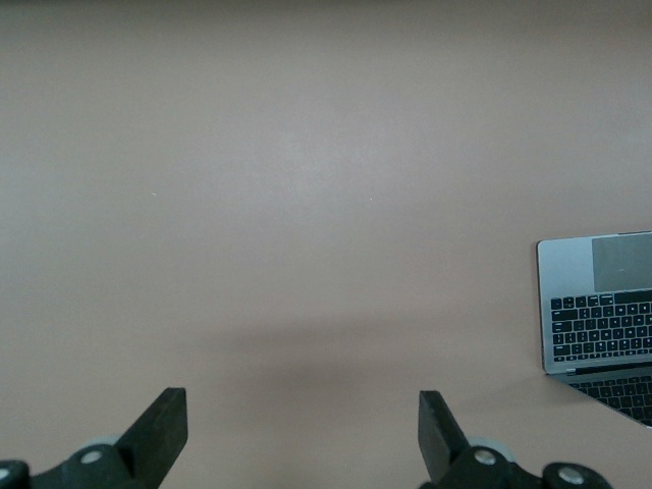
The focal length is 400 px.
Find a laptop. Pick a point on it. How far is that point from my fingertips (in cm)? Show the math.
Where the fingertips would meet: pixel (304, 398), depth ≈ 16.4 cm
Laptop: pixel (594, 277), depth ≈ 60.7 cm
Forward = object depth − fingertip depth = 60.7 − 16.4 = 44.3 cm
Right of the fingertips ≈ 42.2 cm
Down from the fingertips ≈ -1.8 cm
Straight-line distance = √(forward² + right² + down²) = √(44.3² + 42.2² + (-1.8)²) = 61.2 cm
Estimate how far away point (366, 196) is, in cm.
60.1
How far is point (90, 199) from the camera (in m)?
0.596
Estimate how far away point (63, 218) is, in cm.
59.7
